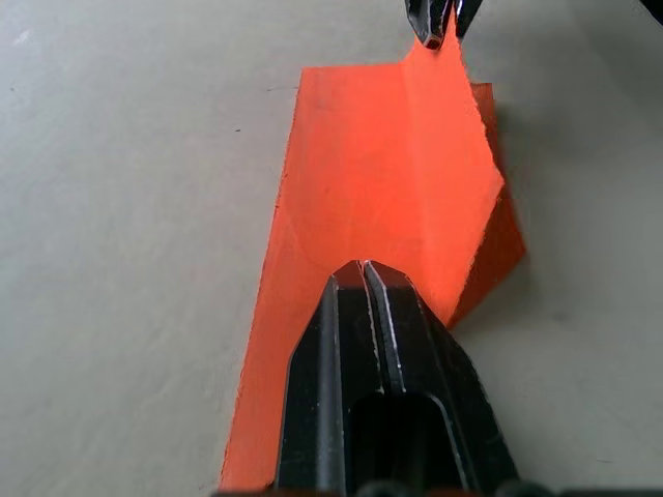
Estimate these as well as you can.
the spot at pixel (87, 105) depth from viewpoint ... 14 cm
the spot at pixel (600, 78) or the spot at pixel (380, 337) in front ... The spot at pixel (380, 337)
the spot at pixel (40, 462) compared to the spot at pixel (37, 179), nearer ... The spot at pixel (40, 462)
